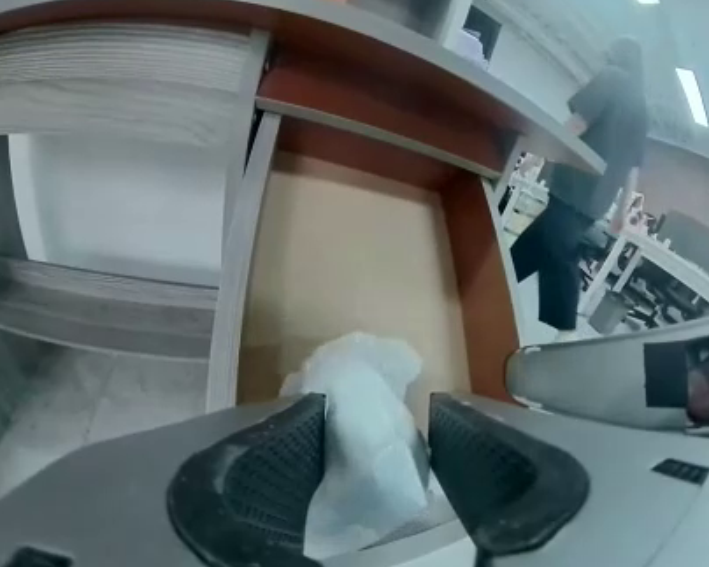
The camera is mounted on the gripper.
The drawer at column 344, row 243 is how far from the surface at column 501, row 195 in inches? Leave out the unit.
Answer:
5.9
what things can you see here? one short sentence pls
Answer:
there's a gripper, a crumpled white item, an open drawer, a desk and a person in dark clothes in the background.
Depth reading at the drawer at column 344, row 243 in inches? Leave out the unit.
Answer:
8.0
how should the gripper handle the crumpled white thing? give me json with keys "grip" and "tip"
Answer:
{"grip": "gentle pinch", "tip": "it looks soft, so don't squeeze hard, and lift it clear of the drawer sides before moving away"}
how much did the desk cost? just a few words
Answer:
can't tell from the photo
